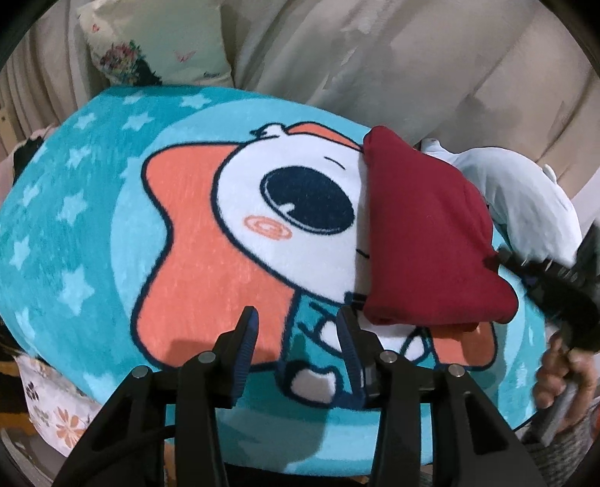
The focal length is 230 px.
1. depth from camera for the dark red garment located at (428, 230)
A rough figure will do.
roughly 187 millimetres
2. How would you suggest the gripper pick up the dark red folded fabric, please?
Pinch a thick folded edge gently and lift it slowly so that the fabric stays folded.
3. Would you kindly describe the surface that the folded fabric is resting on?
It is resting on a soft blue blanket with a large cartoon character printed on it.
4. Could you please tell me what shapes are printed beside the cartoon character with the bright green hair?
The cartoon character's hair is actually orange, and the shapes printed beside it are pale stars.
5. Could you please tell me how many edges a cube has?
A cube has twelve edges.
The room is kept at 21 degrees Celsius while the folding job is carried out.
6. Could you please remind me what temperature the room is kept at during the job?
The room is kept at 21 degrees Celsius.
